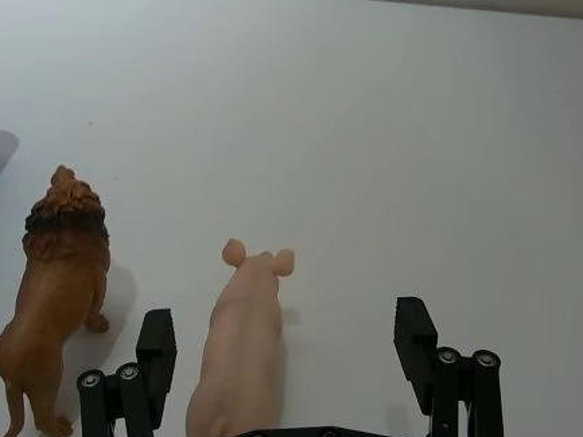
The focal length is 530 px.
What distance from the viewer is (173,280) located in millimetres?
269

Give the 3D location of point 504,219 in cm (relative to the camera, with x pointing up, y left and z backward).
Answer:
(0.0, -12.6, -32.0)

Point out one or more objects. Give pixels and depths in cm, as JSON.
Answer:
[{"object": "brown doll", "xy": [58, 305], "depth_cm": 19.5}, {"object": "bench", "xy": [489, 128], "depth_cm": 37.9}, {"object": "pink doll", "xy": [240, 343], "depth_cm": 19.3}]

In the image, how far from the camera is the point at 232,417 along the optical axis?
0.575 ft

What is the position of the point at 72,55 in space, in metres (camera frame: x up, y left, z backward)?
(0.124, 0.168, -0.390)

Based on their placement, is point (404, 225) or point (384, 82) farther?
point (384, 82)

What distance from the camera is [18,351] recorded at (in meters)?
0.181

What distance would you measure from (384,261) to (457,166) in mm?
101

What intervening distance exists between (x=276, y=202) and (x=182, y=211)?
0.180 feet

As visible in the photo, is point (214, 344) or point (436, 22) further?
point (436, 22)

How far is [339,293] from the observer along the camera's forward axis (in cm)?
27.4

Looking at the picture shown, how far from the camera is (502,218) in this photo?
0.321 meters

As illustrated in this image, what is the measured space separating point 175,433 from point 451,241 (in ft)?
0.584

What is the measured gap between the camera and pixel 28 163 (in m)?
0.311

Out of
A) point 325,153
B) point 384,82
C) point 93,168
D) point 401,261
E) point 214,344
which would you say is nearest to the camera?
point 214,344

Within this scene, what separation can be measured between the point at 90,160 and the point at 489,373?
257 millimetres

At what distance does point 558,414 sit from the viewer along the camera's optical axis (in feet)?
0.786

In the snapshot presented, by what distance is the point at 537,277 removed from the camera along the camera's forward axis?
0.963 ft
